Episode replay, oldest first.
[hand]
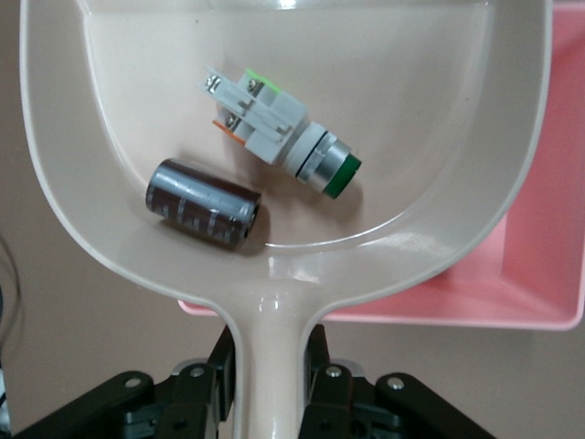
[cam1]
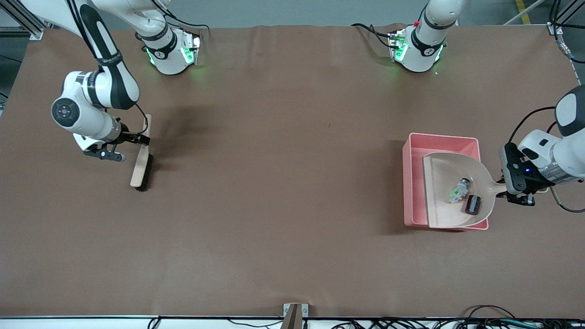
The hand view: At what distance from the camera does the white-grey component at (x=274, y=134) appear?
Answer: Estimated at 7.5 inches.
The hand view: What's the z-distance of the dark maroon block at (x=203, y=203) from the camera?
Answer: It's 7.4 inches away.
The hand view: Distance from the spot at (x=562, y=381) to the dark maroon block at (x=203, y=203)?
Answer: I get 16.9 inches.
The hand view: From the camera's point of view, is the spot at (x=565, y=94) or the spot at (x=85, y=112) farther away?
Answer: The spot at (x=565, y=94), I'd say.
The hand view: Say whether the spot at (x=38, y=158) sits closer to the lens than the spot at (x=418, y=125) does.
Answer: yes
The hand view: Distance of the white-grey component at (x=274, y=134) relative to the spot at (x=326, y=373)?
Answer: Close to 4.9 inches.
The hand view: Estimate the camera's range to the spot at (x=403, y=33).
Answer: It's 7.8 inches away.
